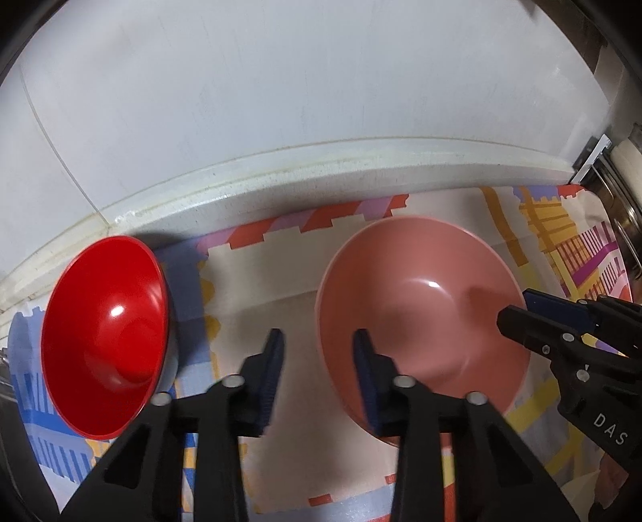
The distance between the camera and the colourful patterned mat near (257,281) comes out to 16.4 cm.
Of the wide pink bowl near (421,297) and the point at (410,406), the camera is closer to the point at (410,406).
Looking through the camera, the point at (131,280) is about 12.5 cm away.
In camera coordinates, the point at (231,352) has a depth of 14.6 cm.
Measured point to point, the wide pink bowl near (421,297) and the colourful patterned mat near (257,281) are 11.0 cm apart.
The distance between the lens and the point at (209,160) is 14.1 cm.
